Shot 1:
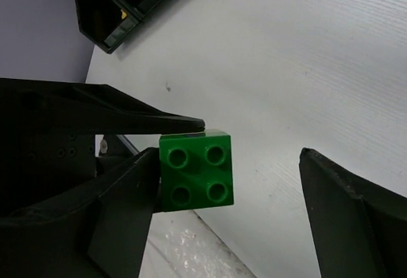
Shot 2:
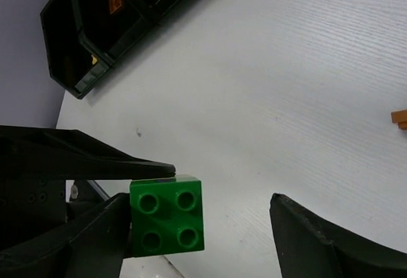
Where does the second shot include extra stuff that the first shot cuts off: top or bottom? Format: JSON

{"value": "top"}

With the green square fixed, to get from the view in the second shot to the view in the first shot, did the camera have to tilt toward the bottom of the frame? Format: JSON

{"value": "yes"}

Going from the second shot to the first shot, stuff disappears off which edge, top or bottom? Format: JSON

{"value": "top"}

